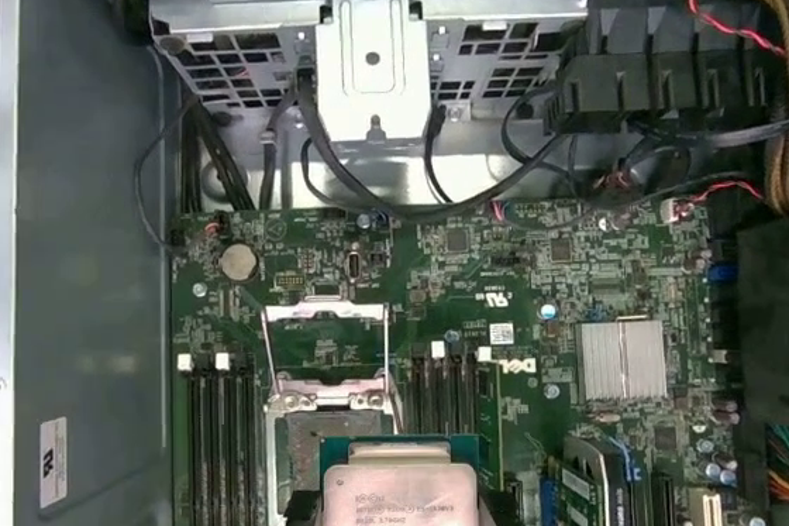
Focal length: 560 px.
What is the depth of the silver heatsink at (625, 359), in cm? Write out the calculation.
True size ≈ 4.5 cm
Endpoints: (580, 362), (663, 358)
Size in the image = √((663 − 580)² + (362 − 358)²) = 83 px
Depth = focal length × true size ÷ size in the image = 560 × 4.5 ÷ 83 = 30.4 cm
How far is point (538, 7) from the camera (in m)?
0.243
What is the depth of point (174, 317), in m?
0.315
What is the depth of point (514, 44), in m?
0.266
